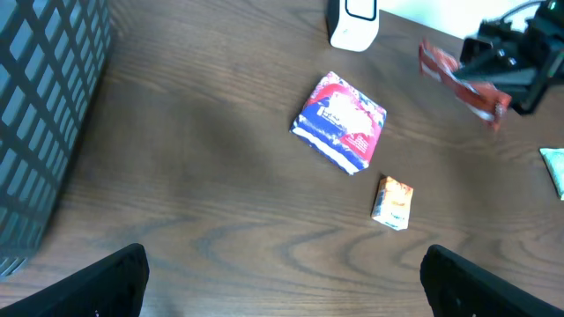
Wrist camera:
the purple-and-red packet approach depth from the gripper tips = 37.4cm
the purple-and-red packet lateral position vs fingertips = right 9.1cm
